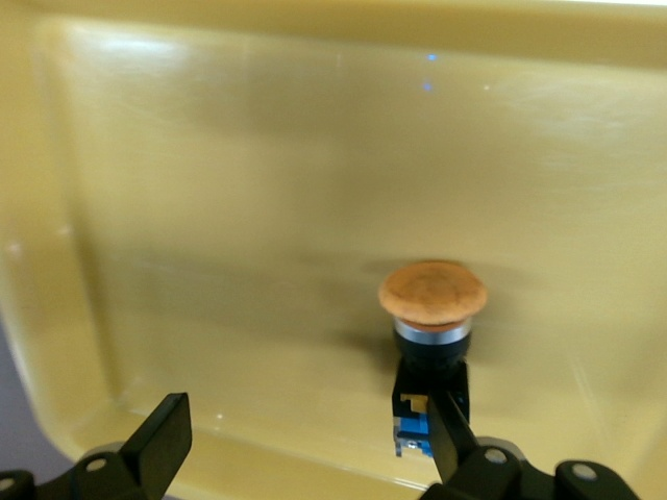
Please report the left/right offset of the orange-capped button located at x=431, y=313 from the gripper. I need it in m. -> 0.043 right
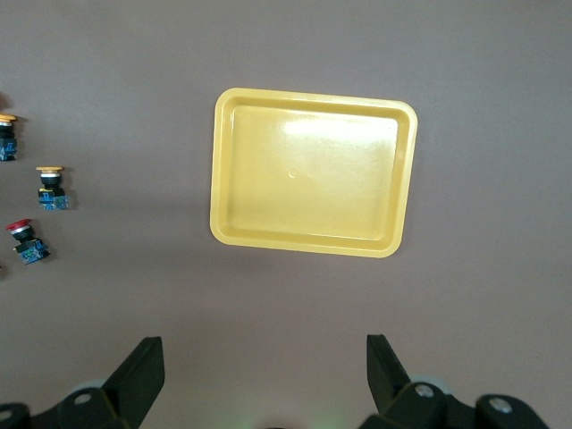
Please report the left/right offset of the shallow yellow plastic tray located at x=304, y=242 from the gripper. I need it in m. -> 0.043 right
